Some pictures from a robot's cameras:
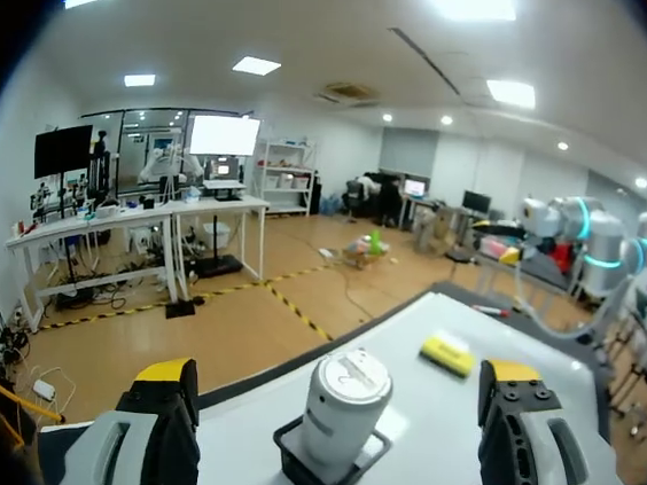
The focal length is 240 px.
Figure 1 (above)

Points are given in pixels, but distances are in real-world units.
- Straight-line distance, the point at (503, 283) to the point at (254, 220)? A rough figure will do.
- About 420 cm.
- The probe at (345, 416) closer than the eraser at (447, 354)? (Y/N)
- Y.
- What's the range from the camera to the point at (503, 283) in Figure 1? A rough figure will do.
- About 276 cm.
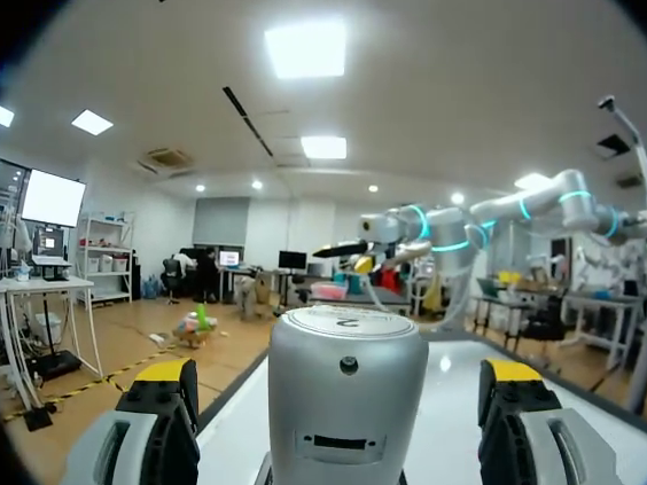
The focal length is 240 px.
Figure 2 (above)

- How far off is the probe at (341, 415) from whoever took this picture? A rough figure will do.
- About 5 cm.
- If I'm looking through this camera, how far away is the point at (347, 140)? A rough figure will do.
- About 305 cm.
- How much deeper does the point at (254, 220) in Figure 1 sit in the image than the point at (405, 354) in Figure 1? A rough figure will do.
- About 384 cm.
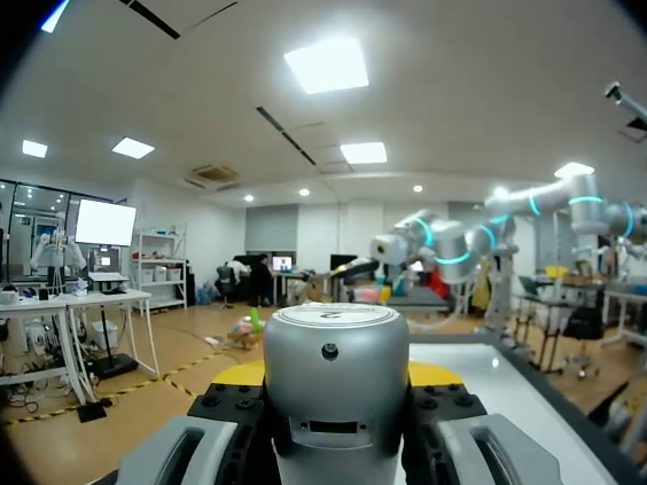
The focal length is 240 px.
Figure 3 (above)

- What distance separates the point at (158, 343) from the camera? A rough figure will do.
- About 225 cm.
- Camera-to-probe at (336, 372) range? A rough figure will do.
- About 7 cm.
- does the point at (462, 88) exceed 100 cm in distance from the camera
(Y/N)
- Y.
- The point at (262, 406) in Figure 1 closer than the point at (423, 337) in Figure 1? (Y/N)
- Y.
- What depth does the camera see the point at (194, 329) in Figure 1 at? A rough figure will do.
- About 142 cm.
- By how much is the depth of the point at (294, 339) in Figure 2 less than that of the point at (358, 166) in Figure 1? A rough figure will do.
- 584 cm.
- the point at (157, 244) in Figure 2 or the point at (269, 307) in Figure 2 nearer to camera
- The point at (269, 307) in Figure 2.
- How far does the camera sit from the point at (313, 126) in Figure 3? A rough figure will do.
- About 271 cm.
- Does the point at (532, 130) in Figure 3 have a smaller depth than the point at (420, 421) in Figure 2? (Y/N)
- N.
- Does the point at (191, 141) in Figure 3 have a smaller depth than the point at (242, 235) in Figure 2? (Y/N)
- Y.
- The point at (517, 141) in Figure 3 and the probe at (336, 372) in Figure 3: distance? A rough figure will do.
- About 355 cm.
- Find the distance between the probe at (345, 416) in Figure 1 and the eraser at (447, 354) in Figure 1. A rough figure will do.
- About 36 cm.
